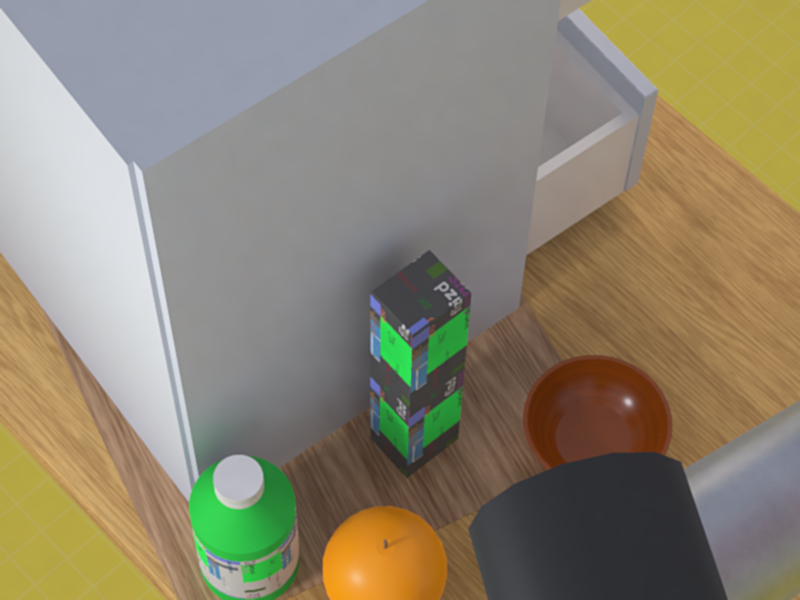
Looking at this photo, what's the depth of the bowl located at (595, 411)?
A) 4.5 ft
B) 7.8 ft

A) 4.5 ft

Relative to the camera, is the point at (81, 519) nearer than the box located at (417, 362)?
A) Yes
B) No

B) No

Along the camera's depth axis, how much farther is the bottle located at (245, 529) than the point at (245, 147)?
A) 0.7 ft
B) 0.4 ft
C) 1.1 ft

A) 0.7 ft

Say how much deeper the point at (725, 233) sits than the point at (439, 5).
A) 0.9 ft
B) 1.4 ft

B) 1.4 ft

What's the length of the vector from the bottle located at (245, 529) to the bowl located at (595, 411)?
A) 4.1 ft
B) 0.4 ft
C) 2.0 ft
D) 0.9 ft

D) 0.9 ft

What distance separates the point at (484, 249) from the camera?
A) 4.3 ft
B) 14.0 ft
C) 25.4 ft
D) 7.7 ft

A) 4.3 ft

What's the camera's distance to the point at (403, 394)?
A) 5.7 ft
B) 4.1 ft
C) 2.9 ft

B) 4.1 ft

Give the depth of the point at (799, 364) relative to the camera.
A) 1.3 ft
B) 8.5 ft
C) 4.6 ft
D) 2.5 ft

C) 4.6 ft

